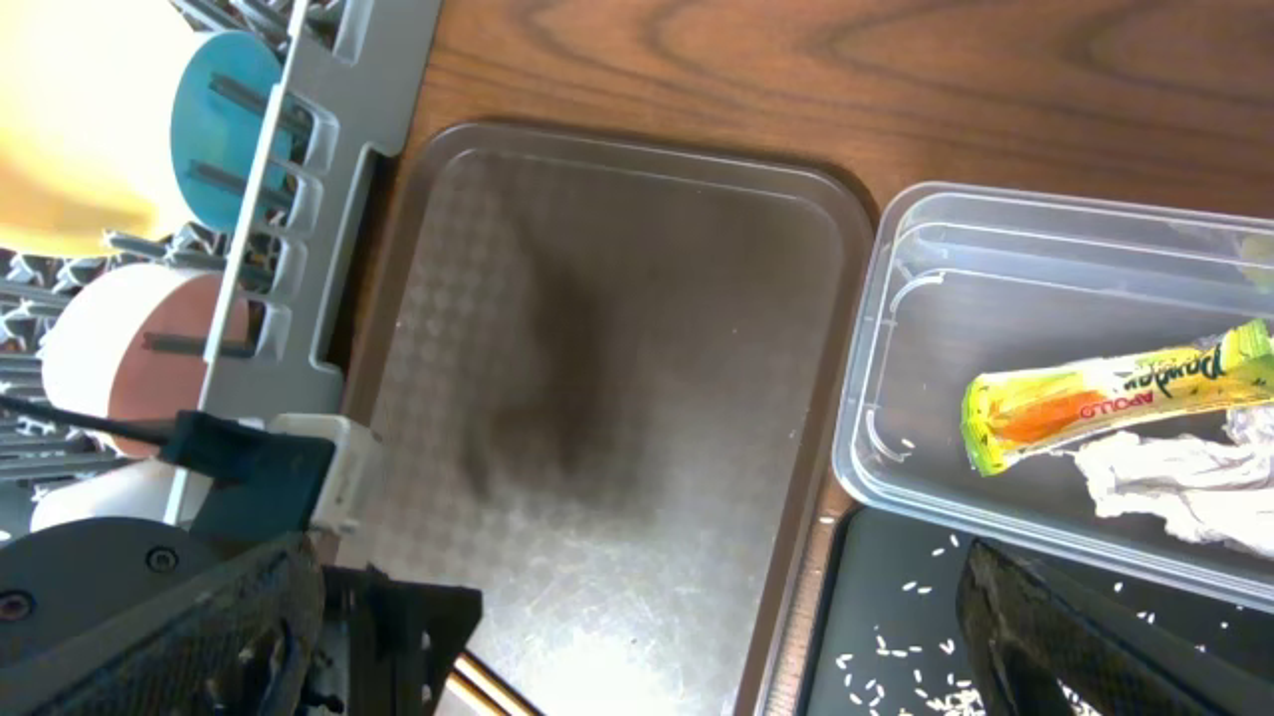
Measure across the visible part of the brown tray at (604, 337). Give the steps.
Actual size: about 31.0 cm
Edges: (351, 375), (823, 471)
Apparent size = sqrt((823 - 351)^2 + (471 - 375)^2) = 482 px
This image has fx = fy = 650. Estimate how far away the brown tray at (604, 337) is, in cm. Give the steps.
Depth = focal length * actual size / apparent size = 650 * 31.0 / 482 = 41.8 cm
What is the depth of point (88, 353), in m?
0.338
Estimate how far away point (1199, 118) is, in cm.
32.4
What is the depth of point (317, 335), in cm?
41.5
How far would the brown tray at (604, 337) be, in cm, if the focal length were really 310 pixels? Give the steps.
Depth = focal length * actual size / apparent size = 310 * 31.0 / 482 = 19.9 cm
